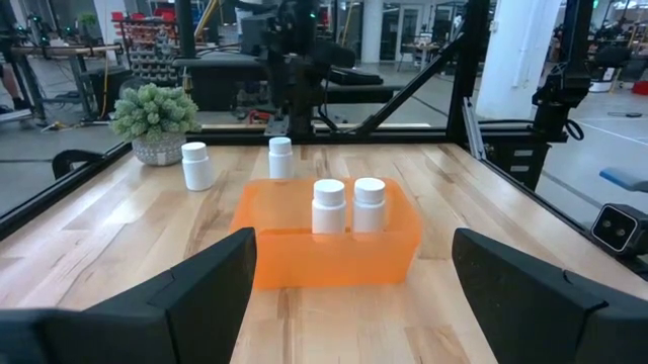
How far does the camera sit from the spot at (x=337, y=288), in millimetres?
349 mm.
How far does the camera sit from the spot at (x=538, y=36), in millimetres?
2761 mm.
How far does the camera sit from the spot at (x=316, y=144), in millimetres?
759 mm.
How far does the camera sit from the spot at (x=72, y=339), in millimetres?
38 mm.
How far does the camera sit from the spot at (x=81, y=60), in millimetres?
3332 mm.
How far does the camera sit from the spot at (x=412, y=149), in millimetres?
741 mm.
